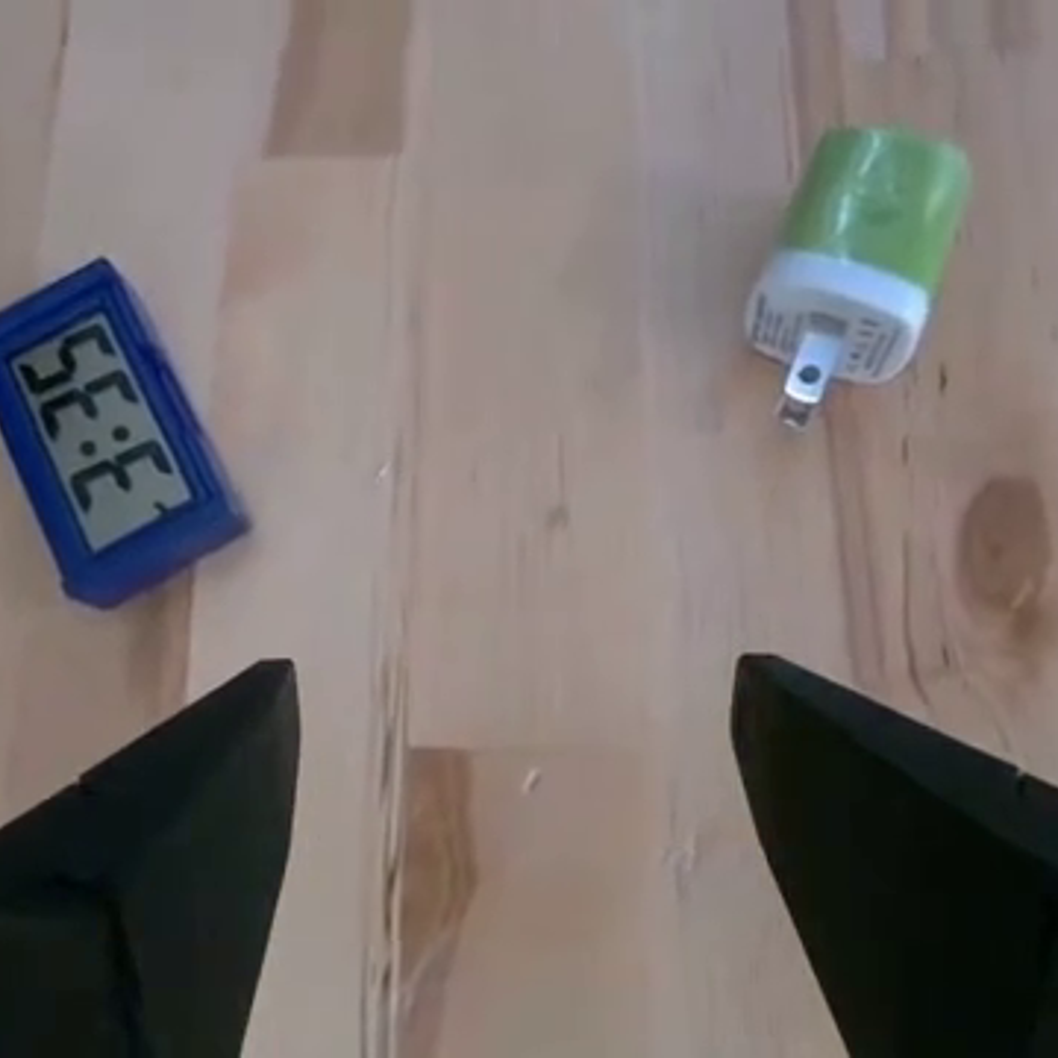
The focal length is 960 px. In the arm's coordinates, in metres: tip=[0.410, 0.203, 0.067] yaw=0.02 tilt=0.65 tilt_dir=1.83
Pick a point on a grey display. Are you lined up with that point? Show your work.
Grey display: pixel (104, 436)
Going straight down, the gripper lands at: (569, 730)
Error right in the image ~ -0.089 m
Error up in the image ~ 0.055 m
Image right, in the arm's axes = (cos(yaw), sin(yaw)) = (cos(0.02), sin(0.02)) = (1.000, 0.020)
Image up, in the arm's axes = (-sin(yaw), cos(yaw)) = (-0.020, 1.000)
Move = error right * image right + error up * image up = -0.089 * (1.000, 0.020) + 0.055 * (-0.020, 1.000) = (-0.090, 0.053) m
Target = tip + move = (0.410, 0.203) + (-0.090, 0.053) = (0.320, 0.256) m
Length of the move = sqrt((-0.090)**2 + 0.053**2) = 0.104 m
Lined up (within 0.02 m)? 0.104 >= 0.02, so no
